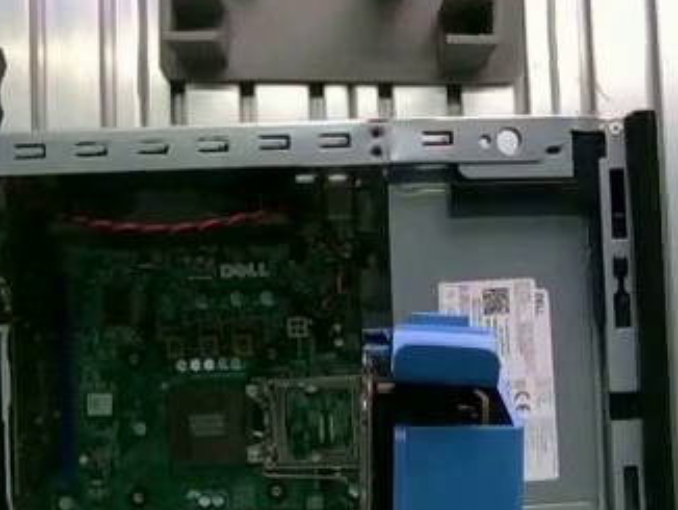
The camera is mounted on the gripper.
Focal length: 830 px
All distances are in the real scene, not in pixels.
The distance from the spot at (x=211, y=221) to the spot at (x=98, y=284) is 17.1 cm.
As for the spot at (x=416, y=259) and the spot at (x=612, y=65), the farther away is the spot at (x=612, y=65).
The picture puts the spot at (x=211, y=221) at a depth of 30.7 cm.
distance from the spot at (x=416, y=259) to the spot at (x=433, y=3) is roughly 22.0 cm
The z-distance from the camera to the spot at (x=433, y=3) is 47.7 cm.
The segment joining the spot at (x=267, y=319) and the spot at (x=69, y=381) has a length of 11.0 cm.
In this image, the depth of the spot at (x=267, y=319) is roughly 45.1 cm.
